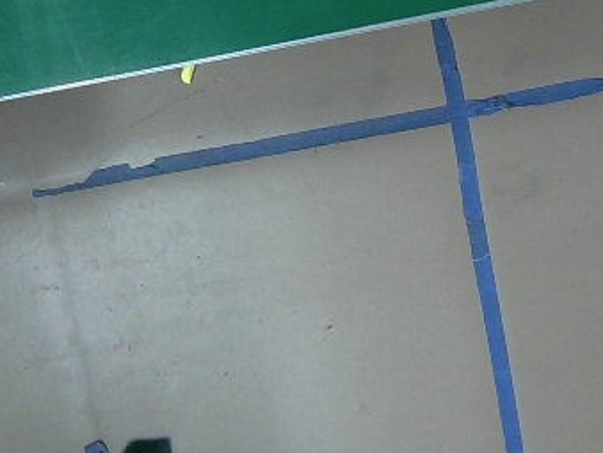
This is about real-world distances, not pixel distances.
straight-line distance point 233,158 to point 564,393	9.3 inches.
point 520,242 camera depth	18.5 inches.
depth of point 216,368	19.9 inches.
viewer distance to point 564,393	19.0 inches.
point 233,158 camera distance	18.9 inches.
